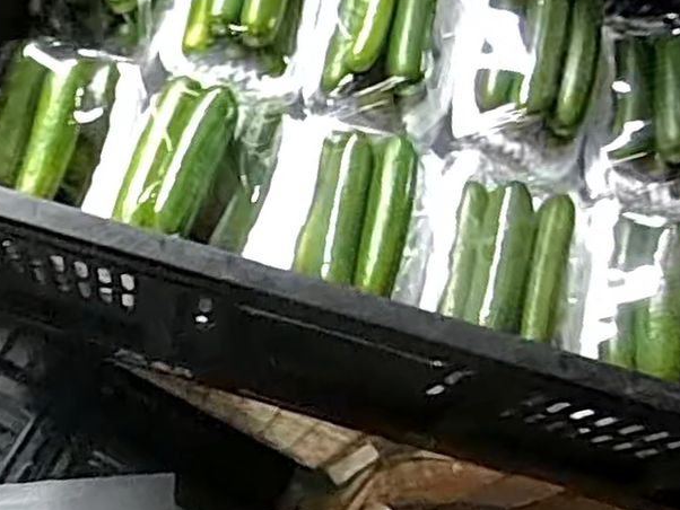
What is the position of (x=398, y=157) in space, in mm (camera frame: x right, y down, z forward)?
(38, -68, 566)

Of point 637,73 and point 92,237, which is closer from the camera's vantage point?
point 92,237

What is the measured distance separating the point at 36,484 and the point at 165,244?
385mm

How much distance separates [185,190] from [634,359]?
312mm

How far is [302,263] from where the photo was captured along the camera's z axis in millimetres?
527

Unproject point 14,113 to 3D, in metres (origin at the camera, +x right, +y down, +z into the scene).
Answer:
(-0.222, -0.097, 0.522)

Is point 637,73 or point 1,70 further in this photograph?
point 637,73

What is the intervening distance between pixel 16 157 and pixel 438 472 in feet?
1.293

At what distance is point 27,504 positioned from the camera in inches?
26.61

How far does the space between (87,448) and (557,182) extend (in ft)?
1.489

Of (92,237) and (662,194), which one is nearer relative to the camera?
(92,237)

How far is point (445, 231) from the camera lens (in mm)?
578

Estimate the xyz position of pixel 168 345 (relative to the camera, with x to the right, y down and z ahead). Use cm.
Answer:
(-12.1, 6.4, 56.2)

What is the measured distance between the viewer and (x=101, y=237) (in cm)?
40.4

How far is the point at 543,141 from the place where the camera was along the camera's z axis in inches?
24.90

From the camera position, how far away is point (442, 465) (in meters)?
0.644

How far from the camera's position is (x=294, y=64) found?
61.7cm

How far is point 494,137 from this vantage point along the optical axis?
0.622m

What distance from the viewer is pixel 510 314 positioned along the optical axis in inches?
21.41

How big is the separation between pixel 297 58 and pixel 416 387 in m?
0.262

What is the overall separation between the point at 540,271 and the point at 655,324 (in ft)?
0.259

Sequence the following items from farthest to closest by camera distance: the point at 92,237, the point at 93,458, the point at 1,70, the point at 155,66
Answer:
1. the point at 93,458
2. the point at 155,66
3. the point at 1,70
4. the point at 92,237

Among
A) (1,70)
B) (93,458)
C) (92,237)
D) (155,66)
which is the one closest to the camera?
(92,237)
